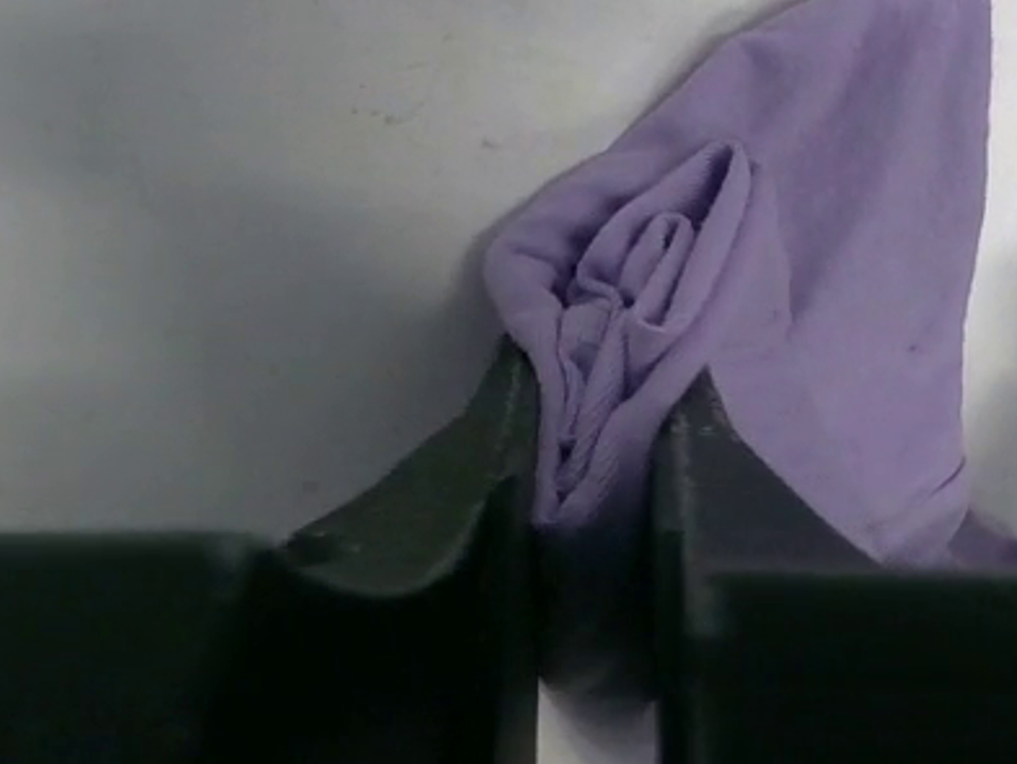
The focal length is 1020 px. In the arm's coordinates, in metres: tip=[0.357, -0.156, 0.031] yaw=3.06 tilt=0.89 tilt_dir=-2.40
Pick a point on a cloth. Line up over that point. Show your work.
Cloth: pixel (772, 236)
Spot straight below the gripper: (539, 327)
Gap right in the picture ~ 0.035 m
Gap up in the picture ~ 0.012 m
Picture right, in the arm's axes = (cos(yaw), sin(yaw)) = (cos(3.06), sin(3.06)) = (-0.997, 0.082)
Picture up, in the arm's axes = (-sin(yaw), cos(yaw)) = (-0.082, -0.997)
Move = gap right * picture right + gap up * picture up = 0.035 * (-0.997, 0.082) + 0.012 * (-0.082, -0.997) = (-0.036, -0.009) m
Goal = tip + move = (0.357, -0.156) + (-0.036, -0.009) = (0.321, -0.165) m
Length of the move = sqrt((-0.036)**2 + (-0.009)**2) = 0.037 m
Lined up to begin with (within 0.02 m)? 0.037 >= 0.02, so no
